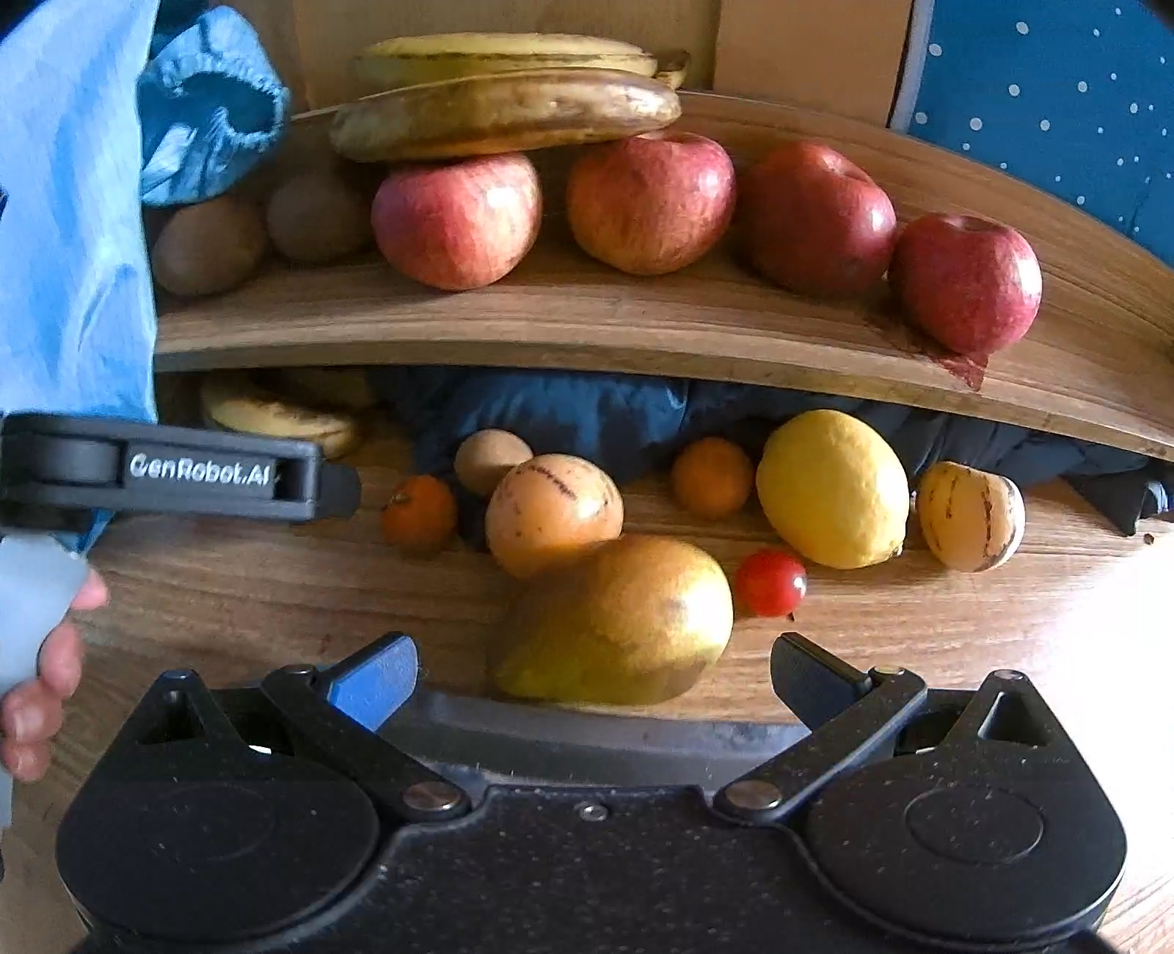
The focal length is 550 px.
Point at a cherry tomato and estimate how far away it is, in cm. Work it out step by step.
Position in the image: (768, 581)
Endpoints: (770, 549), (770, 616)
Apparent span = 616 − 549 = 67 px
True span ≈ 2.4 cm
Depth = focal length × true span ÷ apparent span = 550 × 2.4 ÷ 67 = 19.7 cm
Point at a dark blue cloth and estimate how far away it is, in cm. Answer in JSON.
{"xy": [625, 422], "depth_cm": 20.4}
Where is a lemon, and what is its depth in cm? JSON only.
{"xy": [833, 488], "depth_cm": 17.8}
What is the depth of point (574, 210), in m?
0.188
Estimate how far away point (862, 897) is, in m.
0.037
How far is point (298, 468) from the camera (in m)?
0.127
